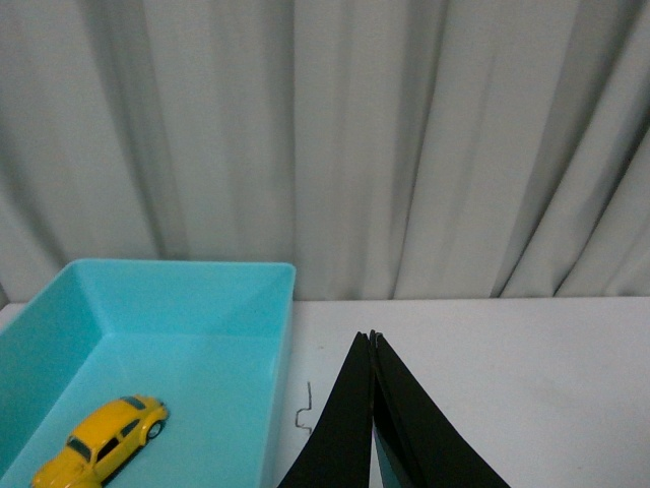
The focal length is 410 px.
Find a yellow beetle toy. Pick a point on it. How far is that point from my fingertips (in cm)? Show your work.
Where the fingertips would meet: pixel (360, 335), depth ≈ 10.2 cm
Yellow beetle toy: pixel (102, 442), depth ≈ 31.6 cm
Ahead = object depth - fingertip depth = 31.6 - 10.2 = 21.4 cm
Right of the fingertips ≈ -18.4 cm
Down from the fingertips ≈ 13.0 cm
Total distance = √(ahead² + right² + down²) = √(21.4² + (-18.4)² + 13.0²) = 31.1 cm
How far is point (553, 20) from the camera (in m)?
0.344
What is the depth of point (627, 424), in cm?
39.2
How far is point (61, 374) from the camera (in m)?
0.403
